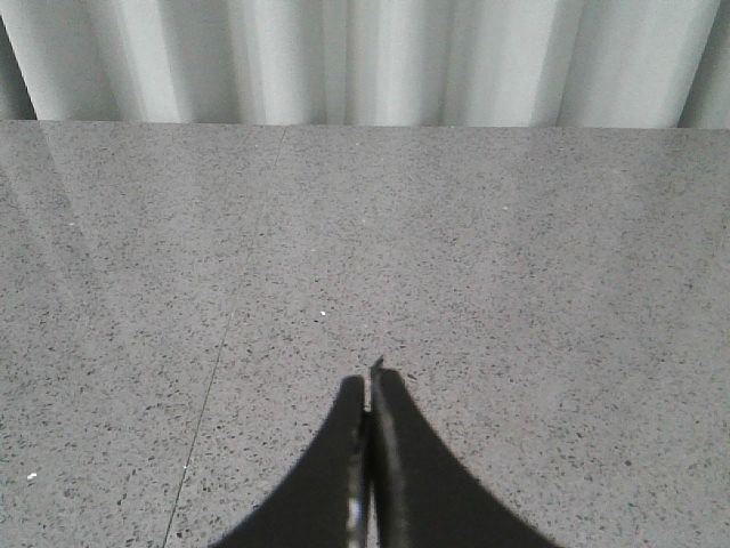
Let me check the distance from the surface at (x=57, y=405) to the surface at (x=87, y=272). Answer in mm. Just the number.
125
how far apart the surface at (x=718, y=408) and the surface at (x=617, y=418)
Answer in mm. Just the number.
62
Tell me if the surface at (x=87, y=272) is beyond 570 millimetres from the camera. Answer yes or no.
no
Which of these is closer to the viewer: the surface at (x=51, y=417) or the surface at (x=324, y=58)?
surface at (x=51, y=417)
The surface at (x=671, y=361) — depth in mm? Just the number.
363
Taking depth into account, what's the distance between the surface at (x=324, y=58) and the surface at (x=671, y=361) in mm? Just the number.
446
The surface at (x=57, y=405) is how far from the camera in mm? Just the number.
331
